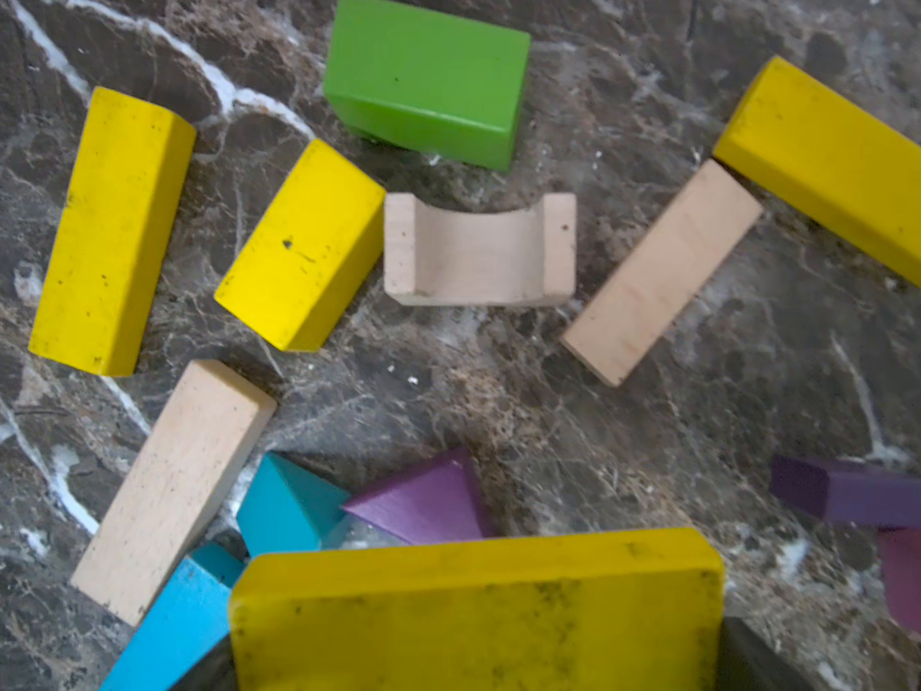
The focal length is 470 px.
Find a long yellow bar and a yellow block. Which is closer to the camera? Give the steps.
Long yellow bar: at (392, 640), depth ≈ 8.3 cm
Yellow block: at (799, 138), depth ≈ 15.4 cm
Compare the depths: 8.3 < 15.4
Closer to the camera: long yellow bar
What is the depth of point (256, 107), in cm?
17.4
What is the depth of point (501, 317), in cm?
17.4
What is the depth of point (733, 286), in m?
0.17
